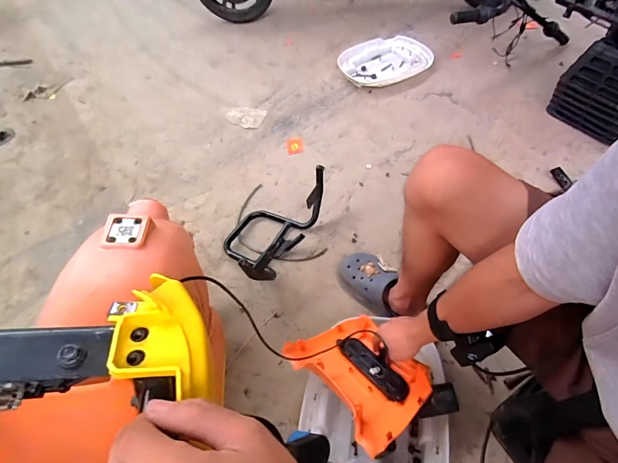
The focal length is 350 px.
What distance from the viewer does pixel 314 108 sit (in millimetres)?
1269

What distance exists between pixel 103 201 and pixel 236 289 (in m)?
0.546

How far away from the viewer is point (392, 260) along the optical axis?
0.878 meters

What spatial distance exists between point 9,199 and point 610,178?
147.0cm

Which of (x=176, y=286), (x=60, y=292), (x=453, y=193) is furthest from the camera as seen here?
(x=60, y=292)

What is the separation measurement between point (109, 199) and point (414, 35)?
1329 millimetres

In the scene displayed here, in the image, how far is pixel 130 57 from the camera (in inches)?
63.34

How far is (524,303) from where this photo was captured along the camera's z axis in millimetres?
344

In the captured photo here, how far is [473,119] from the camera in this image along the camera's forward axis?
1126 millimetres

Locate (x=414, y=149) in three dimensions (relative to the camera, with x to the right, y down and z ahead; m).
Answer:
(0.334, -0.259, 1.072)

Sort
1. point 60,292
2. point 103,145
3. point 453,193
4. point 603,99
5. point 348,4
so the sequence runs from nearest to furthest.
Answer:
point 453,193, point 60,292, point 603,99, point 103,145, point 348,4

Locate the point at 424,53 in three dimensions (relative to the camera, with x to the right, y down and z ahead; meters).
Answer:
(0.466, -0.714, 1.357)

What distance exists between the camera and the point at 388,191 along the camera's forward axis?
1.004 m

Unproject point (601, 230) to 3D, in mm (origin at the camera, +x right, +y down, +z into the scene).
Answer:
(216, -1, 236)

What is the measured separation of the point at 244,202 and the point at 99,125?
70.0 cm

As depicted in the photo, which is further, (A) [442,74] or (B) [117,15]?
(B) [117,15]

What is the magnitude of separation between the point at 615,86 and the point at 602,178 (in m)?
1.009

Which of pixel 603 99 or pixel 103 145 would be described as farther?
pixel 103 145

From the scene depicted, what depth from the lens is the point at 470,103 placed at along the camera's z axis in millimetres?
1184

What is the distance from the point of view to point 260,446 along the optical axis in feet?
0.661

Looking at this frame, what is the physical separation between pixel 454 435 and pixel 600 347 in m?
0.446

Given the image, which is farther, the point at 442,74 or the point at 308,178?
the point at 442,74

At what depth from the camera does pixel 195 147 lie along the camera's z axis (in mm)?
1232
